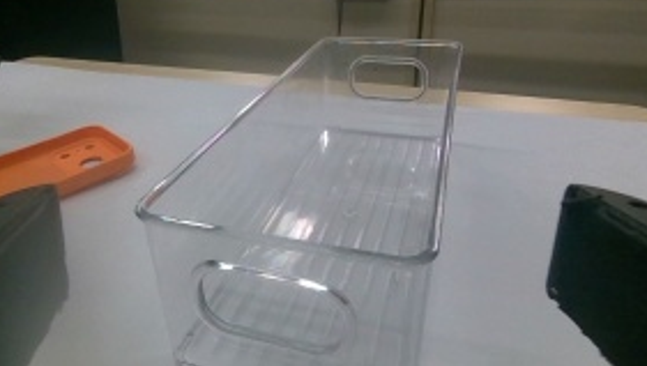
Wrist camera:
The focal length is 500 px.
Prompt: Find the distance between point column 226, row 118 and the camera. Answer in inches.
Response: 16.9

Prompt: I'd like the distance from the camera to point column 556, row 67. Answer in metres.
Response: 1.496

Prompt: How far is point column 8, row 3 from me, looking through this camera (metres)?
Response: 1.342

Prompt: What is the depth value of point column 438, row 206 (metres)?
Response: 0.167

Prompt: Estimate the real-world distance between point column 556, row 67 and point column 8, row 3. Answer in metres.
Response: 1.594

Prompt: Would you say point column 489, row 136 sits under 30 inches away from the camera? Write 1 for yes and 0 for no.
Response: 1

